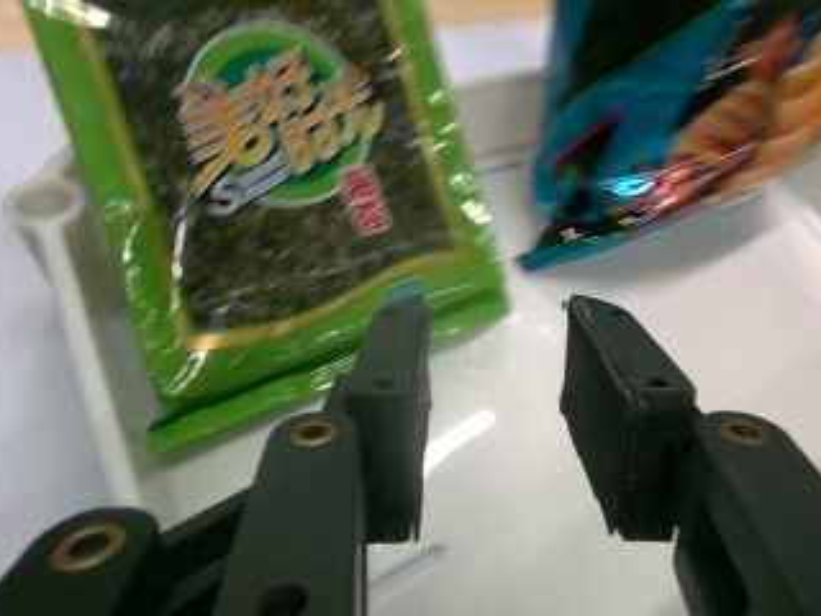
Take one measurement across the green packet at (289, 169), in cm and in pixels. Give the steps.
Physical size ≈ 10.3 cm
Edges: (103, 223), (456, 121)
Apparent size = √((456 − 103)² + (223 − 121)²) = 367 px
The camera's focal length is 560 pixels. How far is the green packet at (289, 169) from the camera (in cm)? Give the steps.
Distance = focal length × physical size / apparent size = 560 × 10.3 / 367 = 15.7 cm
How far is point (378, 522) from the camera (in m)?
0.075
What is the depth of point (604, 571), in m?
0.153
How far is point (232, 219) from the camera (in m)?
0.146
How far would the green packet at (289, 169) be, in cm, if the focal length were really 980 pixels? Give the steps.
Distance = focal length × physical size / apparent size = 980 × 10.3 / 367 = 27.5 cm
